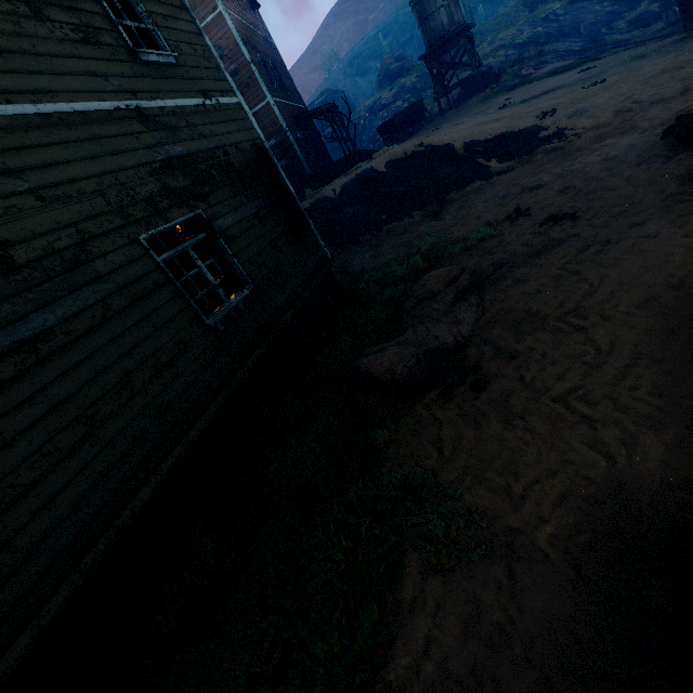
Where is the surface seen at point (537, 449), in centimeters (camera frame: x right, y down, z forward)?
(169, 91, 306)

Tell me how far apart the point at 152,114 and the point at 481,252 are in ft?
20.9

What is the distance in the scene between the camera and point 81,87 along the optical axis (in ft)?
15.1

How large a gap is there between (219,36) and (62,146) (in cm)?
1809

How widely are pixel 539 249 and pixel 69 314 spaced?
22.8 feet

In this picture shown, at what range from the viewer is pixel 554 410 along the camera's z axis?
3297mm

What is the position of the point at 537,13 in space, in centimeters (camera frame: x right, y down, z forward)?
(1724, -3004, 3127)

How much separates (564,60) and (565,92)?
10999 millimetres

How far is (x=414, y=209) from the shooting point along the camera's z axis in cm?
1270

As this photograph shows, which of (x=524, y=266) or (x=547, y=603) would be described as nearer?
(x=547, y=603)

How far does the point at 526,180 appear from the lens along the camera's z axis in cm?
985

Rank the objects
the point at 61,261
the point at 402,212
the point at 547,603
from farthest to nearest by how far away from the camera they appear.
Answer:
the point at 402,212, the point at 61,261, the point at 547,603

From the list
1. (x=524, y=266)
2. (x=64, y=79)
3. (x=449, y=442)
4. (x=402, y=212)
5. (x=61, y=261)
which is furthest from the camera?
(x=402, y=212)

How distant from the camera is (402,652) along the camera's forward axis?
2.34 m

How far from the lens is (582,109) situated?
35.4 ft

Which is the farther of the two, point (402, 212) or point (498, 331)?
point (402, 212)

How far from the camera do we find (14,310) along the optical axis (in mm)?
3420

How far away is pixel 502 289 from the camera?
562 centimetres

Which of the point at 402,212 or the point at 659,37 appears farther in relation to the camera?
the point at 659,37

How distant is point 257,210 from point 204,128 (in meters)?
1.64

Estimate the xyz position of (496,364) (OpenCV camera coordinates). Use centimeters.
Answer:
(183, 22, 422)

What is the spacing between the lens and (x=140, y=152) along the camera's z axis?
5129 mm

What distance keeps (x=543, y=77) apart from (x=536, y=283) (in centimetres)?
2159
